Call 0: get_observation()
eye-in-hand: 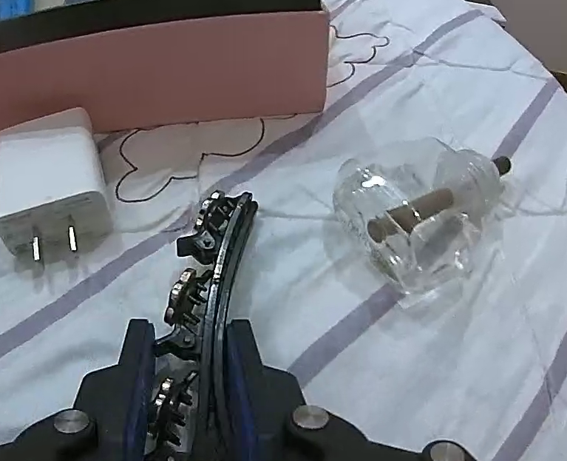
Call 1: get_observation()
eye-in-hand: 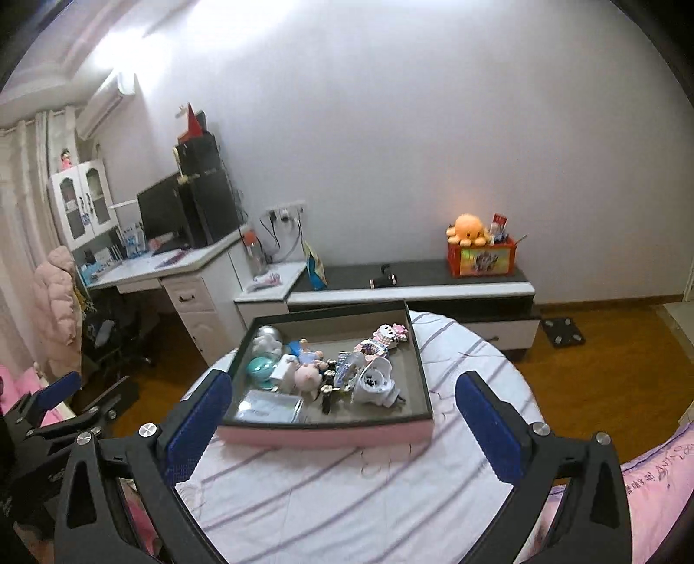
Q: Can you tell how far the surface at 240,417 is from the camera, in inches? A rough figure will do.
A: approx. 12 inches
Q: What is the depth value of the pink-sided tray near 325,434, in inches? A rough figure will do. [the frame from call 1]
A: approx. 11 inches
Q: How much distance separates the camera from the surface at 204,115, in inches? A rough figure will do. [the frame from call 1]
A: approx. 42 inches
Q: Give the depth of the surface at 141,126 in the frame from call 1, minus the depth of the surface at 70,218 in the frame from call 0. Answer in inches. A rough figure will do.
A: 43 inches
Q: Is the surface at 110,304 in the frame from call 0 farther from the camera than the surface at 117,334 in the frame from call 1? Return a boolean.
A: false
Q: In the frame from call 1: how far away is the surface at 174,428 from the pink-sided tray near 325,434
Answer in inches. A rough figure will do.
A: approx. 9 inches
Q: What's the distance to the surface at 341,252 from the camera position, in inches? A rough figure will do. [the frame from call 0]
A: approx. 6 inches
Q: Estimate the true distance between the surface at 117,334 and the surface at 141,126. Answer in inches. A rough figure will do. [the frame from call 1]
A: approx. 60 inches
